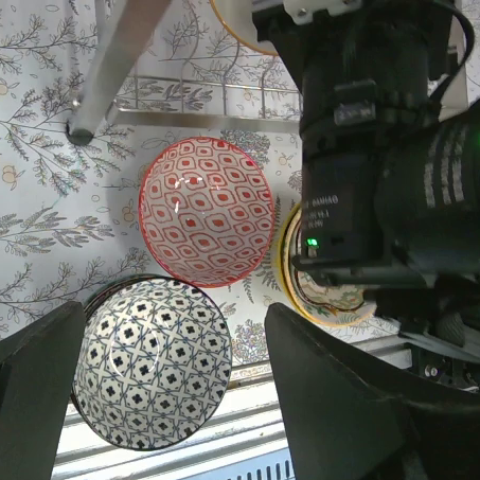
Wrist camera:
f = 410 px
Question: Along the approach direction, how far must the gripper still advance to reach the red patterned bowl at pixel (206, 201)? A rough figure will do.
Answer: Around 194mm

Question: From the jaws, how far left or right is the red patterned bowl at pixel (206, 201)? A rough figure will do.
Answer: Right 25mm

